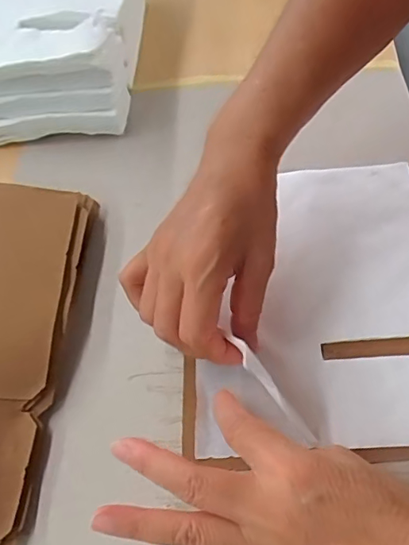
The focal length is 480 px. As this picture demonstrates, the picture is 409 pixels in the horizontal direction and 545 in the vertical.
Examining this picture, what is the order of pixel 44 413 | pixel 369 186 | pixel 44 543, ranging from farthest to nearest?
1. pixel 369 186
2. pixel 44 413
3. pixel 44 543

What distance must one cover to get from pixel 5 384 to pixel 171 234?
146 mm

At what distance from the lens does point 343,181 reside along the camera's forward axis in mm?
397

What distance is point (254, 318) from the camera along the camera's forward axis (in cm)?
30.1

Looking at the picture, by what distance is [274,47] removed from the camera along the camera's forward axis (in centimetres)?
31.7

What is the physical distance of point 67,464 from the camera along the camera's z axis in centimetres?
29.9

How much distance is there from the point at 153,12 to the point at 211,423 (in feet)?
1.573

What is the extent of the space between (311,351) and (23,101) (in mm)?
340

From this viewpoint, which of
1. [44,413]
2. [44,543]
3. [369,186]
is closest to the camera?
[44,543]

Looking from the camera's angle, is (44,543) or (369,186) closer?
(44,543)

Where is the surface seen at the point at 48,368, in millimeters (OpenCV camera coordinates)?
(-101, 66, 330)

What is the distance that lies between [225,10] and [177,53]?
3.60 inches

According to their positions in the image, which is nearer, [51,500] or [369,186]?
[51,500]

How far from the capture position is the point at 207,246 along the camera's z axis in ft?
0.898

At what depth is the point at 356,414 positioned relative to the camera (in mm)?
281

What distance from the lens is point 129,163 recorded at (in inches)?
18.00

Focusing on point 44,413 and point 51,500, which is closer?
point 51,500

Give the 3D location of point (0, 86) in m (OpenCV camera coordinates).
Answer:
(-0.169, -0.154, 0.461)

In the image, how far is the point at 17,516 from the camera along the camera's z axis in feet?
0.909

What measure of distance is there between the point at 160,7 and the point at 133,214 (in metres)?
0.298

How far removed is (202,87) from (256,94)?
0.730 feet

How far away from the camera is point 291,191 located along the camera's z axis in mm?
393

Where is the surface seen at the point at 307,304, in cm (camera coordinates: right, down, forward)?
(7.6, 2.5, 33.5)
